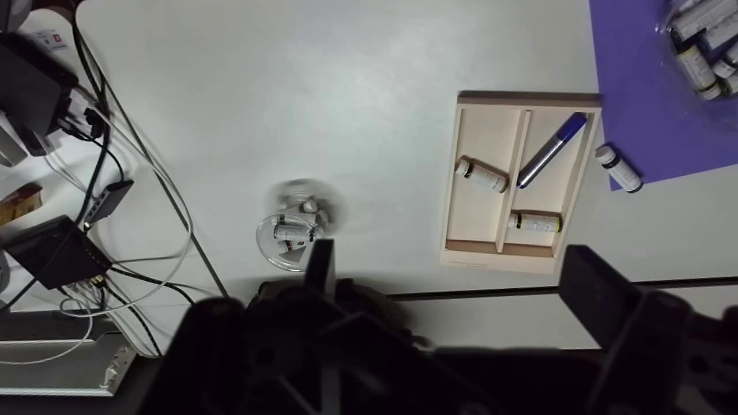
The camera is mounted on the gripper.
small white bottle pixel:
(536, 222)
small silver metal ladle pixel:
Not in frame.
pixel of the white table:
(288, 87)
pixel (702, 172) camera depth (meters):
0.588
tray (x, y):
(484, 139)
